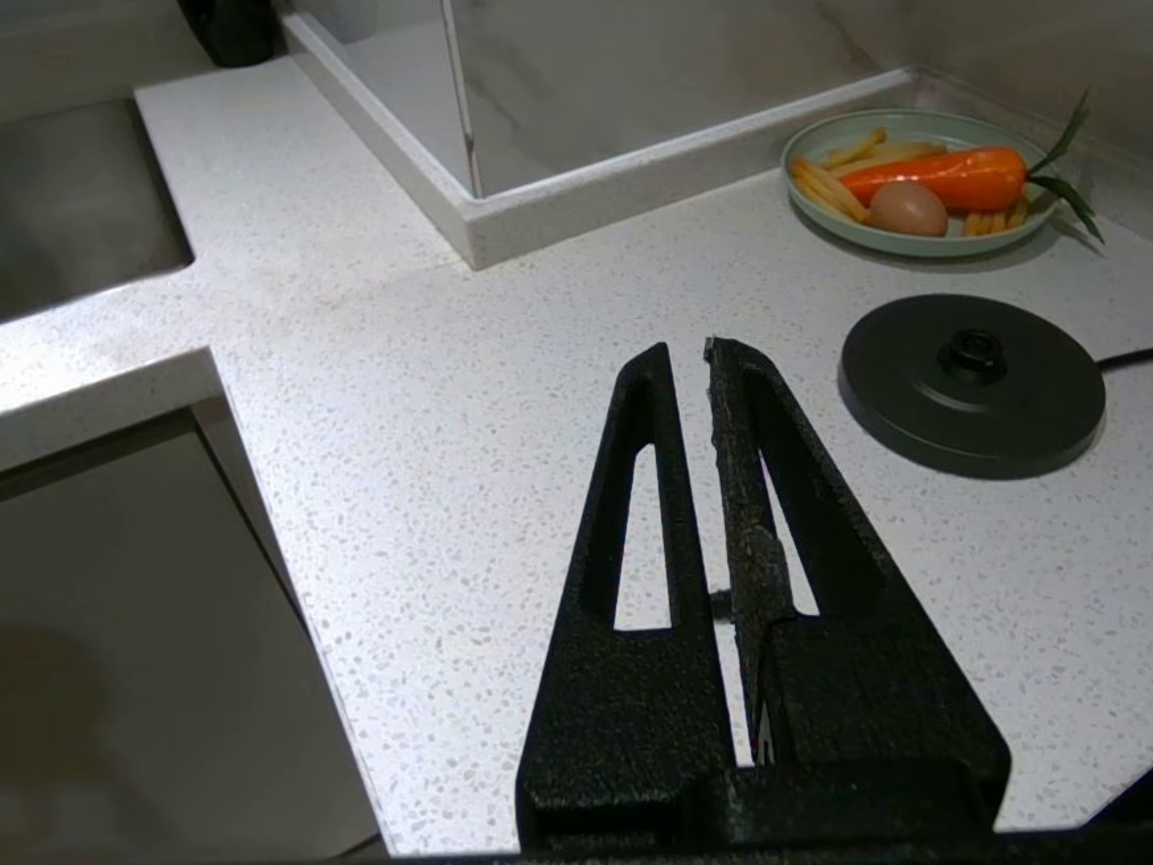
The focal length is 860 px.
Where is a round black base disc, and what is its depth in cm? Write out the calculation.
Pixel: (971, 384)
Edges: (841, 360), (1103, 412)
Size in the image = sqrt((1103 - 841)^2 + (412 - 360)^2) = 267 px
Physical size: about 13.4 cm
Distance from the camera = focal length * physical size / size in the image = 860 * 13.4 / 267 = 43.2 cm
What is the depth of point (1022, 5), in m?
0.603
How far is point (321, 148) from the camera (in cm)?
72.4
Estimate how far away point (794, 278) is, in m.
0.555
